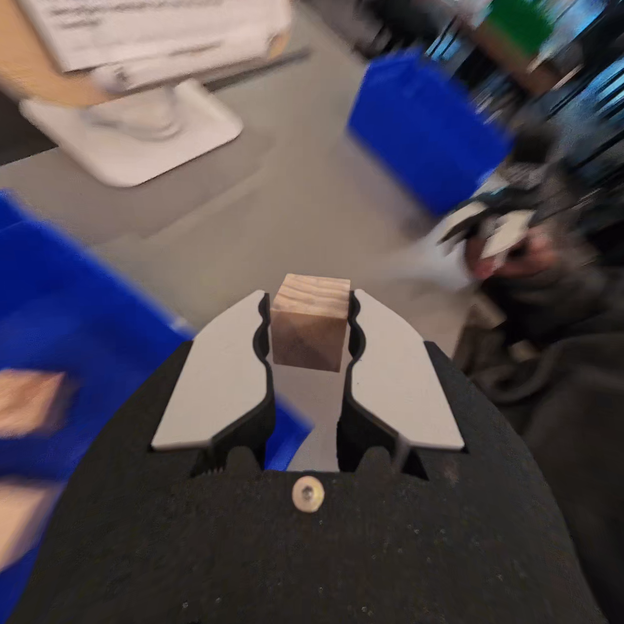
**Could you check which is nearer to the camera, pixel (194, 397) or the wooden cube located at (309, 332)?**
Going with pixel (194, 397).

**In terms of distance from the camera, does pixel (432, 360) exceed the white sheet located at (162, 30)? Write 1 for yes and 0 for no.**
0

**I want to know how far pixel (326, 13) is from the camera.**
I'd estimate 229.9 cm.

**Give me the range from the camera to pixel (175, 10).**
It's roughly 23.8 cm from the lens.

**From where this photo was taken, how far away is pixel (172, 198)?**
Somewhere near 34.2 cm.

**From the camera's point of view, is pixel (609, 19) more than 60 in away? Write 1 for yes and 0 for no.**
1

